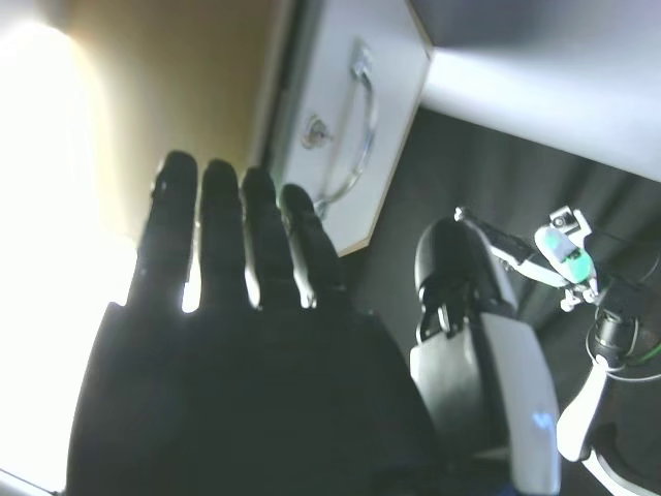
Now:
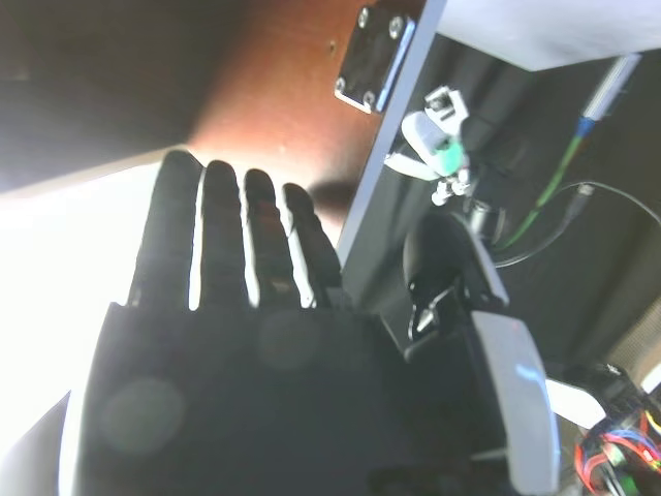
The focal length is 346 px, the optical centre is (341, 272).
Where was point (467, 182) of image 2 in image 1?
[596, 291]
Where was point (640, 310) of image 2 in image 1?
out of view
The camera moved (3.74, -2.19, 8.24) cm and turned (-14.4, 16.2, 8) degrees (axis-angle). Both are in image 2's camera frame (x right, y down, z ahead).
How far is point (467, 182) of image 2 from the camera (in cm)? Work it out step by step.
Same point in image 1: (596, 291)
Lens distortion: small
With the camera's turn undone = (596, 291) rotated by (14.4, -16.2, -8) degrees = (467, 181)
Disparity in y = 181 − 182 = -1 px, too small to triangulate
Depth by eye ≈ 47.9 cm
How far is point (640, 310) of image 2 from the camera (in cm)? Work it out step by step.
Same point in image 1: out of view, so can't triangulate
Depth by eye ≈ 109.2 cm
